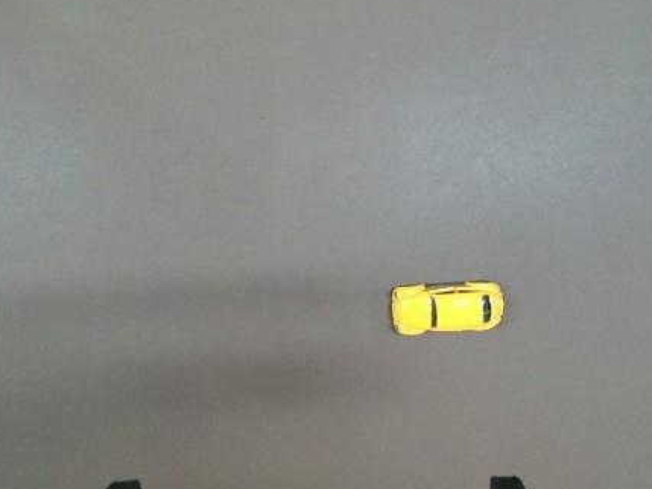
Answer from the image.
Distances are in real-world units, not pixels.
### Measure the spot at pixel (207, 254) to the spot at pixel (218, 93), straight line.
Around 15.7 cm.

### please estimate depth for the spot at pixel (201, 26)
Around 58.1 cm.

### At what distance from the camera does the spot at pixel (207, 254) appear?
Around 59.3 cm.

